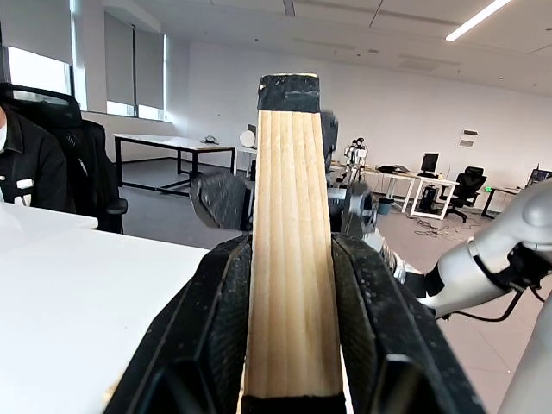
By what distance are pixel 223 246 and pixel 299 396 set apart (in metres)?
0.047

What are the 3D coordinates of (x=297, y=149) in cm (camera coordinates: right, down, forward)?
(0.6, -3.3, 11.5)

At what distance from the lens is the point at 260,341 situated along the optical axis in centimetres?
7.9

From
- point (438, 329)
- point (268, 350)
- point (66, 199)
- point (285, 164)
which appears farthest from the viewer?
point (66, 199)

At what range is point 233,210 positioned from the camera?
0.156 metres

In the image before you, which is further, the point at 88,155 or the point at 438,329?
the point at 88,155

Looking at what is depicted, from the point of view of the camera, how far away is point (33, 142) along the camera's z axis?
851 mm

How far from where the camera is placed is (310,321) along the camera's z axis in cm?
7.9

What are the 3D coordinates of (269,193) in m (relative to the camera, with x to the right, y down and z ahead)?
(-0.005, -0.012, 0.104)

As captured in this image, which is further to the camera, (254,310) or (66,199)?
(66,199)

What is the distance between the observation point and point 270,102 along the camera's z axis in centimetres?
12.7

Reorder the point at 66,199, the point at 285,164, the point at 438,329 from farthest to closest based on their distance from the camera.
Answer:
the point at 66,199, the point at 285,164, the point at 438,329

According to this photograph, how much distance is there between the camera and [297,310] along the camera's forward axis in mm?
81

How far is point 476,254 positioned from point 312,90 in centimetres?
30.9

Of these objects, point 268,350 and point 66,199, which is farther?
point 66,199

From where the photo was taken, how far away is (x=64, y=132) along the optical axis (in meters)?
0.981

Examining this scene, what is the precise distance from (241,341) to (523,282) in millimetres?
355

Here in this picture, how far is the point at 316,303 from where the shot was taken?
0.081m

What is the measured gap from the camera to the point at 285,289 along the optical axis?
3.32 inches

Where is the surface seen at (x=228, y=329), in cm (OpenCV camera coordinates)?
(-1.3, 2.5, 6.3)

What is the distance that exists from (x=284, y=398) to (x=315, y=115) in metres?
0.112
